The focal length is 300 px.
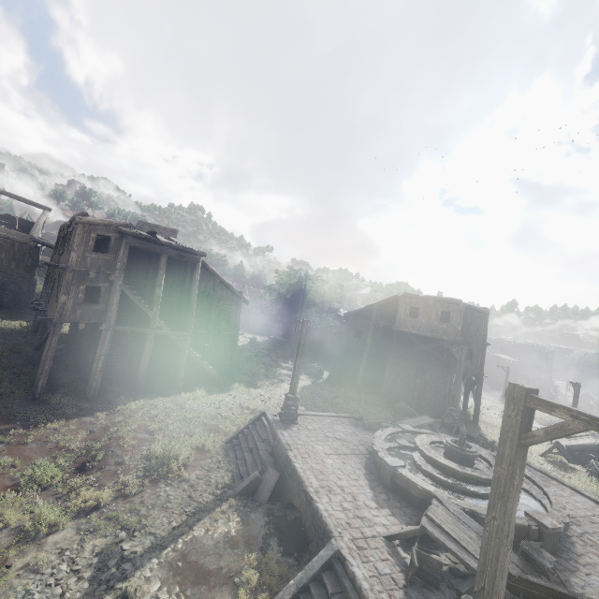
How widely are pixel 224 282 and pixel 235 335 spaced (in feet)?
14.9

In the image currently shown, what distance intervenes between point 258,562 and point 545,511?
29.0 ft

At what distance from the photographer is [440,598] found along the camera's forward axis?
244 inches

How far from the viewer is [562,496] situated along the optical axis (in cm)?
1160

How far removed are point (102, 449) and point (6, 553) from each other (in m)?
5.34

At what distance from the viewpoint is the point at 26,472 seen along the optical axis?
34.4 feet

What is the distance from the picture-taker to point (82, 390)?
16938 millimetres

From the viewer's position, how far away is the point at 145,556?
7594mm

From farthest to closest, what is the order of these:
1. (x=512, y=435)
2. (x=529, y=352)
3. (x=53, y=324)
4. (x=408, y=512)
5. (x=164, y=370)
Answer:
(x=529, y=352) > (x=164, y=370) > (x=53, y=324) > (x=408, y=512) > (x=512, y=435)

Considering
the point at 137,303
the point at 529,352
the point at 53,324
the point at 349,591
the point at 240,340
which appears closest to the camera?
the point at 349,591

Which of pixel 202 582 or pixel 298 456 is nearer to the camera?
pixel 202 582

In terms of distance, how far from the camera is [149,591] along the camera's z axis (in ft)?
22.2

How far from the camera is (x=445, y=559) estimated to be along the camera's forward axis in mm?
7297

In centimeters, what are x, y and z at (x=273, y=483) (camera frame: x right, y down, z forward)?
(-91, 653, 1064)

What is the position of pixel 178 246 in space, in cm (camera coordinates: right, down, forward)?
(-762, -332, 1883)

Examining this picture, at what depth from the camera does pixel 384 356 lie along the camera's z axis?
1163 inches

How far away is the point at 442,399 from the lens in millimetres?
25141

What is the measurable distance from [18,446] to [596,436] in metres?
33.7

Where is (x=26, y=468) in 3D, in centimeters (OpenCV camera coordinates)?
(-974, 603, 1070)

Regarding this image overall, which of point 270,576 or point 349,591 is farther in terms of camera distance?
point 270,576

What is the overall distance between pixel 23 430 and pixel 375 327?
1033 inches

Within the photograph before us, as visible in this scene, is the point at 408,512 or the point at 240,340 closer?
the point at 408,512

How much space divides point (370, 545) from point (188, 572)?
4.52m
